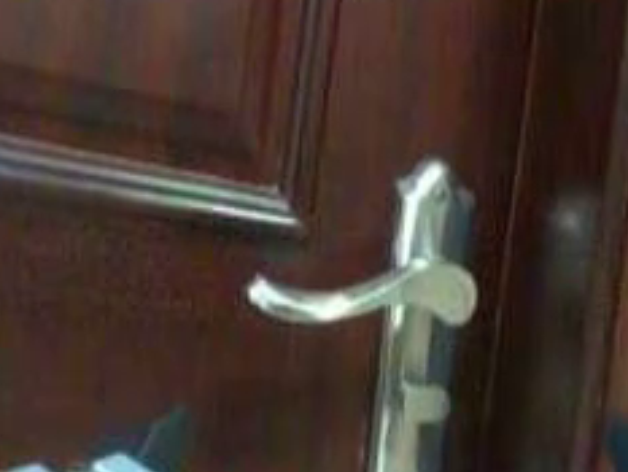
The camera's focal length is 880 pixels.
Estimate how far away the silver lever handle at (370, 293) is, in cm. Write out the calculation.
Physical span ≈ 12.4 cm
Edges: (249, 293), (475, 293)
Span in the image = 475 - 249 = 226 px
Distance = focal length * physical span / span in the image = 880 * 12.4 / 226 = 48.3 cm
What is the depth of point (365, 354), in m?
0.498
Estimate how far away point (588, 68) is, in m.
0.463
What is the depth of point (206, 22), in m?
0.476
